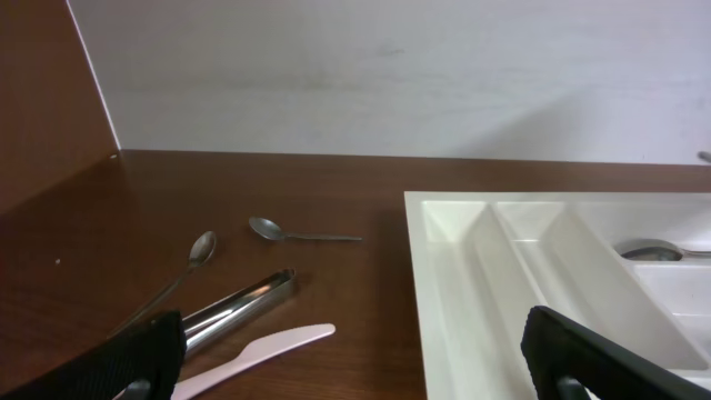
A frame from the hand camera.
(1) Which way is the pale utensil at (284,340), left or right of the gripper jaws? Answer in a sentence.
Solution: Relative to the gripper, the pale utensil at (284,340) is on the left.
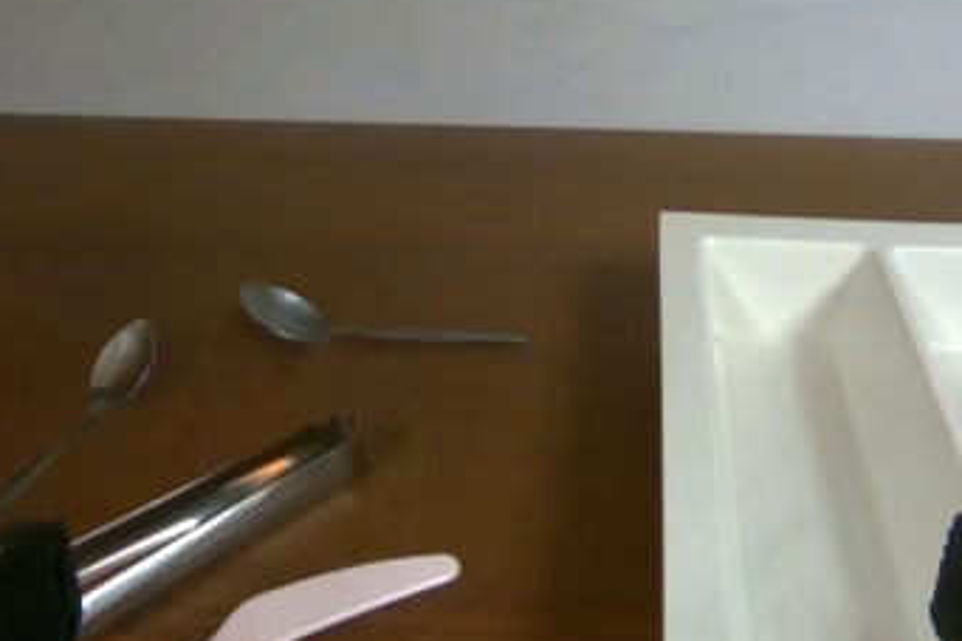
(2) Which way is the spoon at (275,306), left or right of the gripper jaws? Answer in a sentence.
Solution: Relative to the gripper, the spoon at (275,306) is on the left.
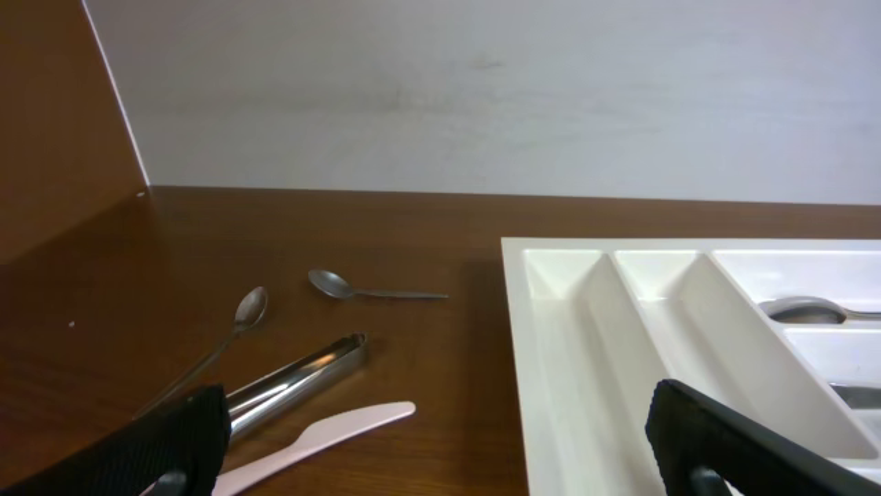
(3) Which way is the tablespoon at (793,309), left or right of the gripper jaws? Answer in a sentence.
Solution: Relative to the gripper, the tablespoon at (793,309) is on the right.
